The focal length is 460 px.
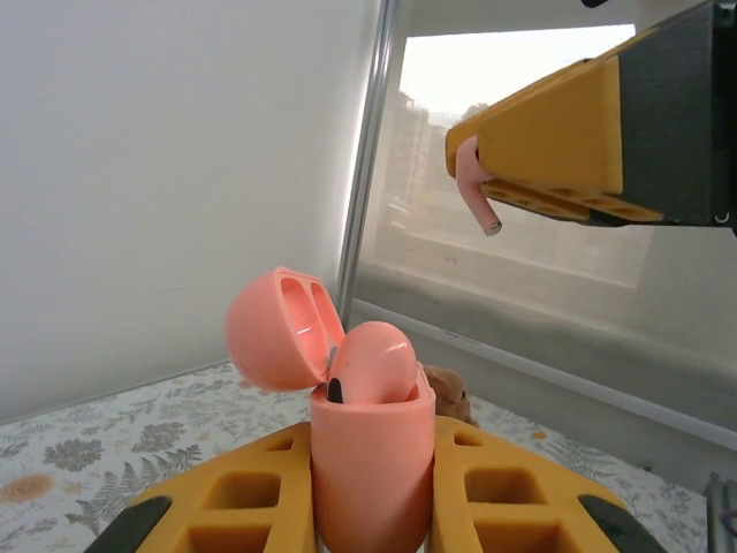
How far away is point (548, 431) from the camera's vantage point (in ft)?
2.432

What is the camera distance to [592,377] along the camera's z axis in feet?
2.669

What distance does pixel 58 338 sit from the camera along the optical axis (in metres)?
0.623

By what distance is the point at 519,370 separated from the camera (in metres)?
0.886

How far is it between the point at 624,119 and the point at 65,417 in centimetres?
67.9

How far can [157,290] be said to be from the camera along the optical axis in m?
0.724

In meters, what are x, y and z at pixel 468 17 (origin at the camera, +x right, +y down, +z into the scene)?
(0.203, -0.503, 0.874)

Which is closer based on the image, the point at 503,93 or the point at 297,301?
the point at 297,301

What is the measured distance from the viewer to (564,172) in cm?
12.6

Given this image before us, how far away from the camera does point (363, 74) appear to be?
95.7 centimetres

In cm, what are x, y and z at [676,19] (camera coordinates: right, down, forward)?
(8.4, -6.9, 12.1)

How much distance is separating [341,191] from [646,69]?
35.58 inches

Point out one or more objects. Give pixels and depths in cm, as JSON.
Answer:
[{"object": "charging case", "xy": [371, 484], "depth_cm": 6.7}]

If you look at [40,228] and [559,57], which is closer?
[40,228]

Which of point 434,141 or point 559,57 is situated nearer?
point 559,57

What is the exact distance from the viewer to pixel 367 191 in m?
1.013

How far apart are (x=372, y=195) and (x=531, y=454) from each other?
989 millimetres

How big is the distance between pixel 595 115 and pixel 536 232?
777 mm
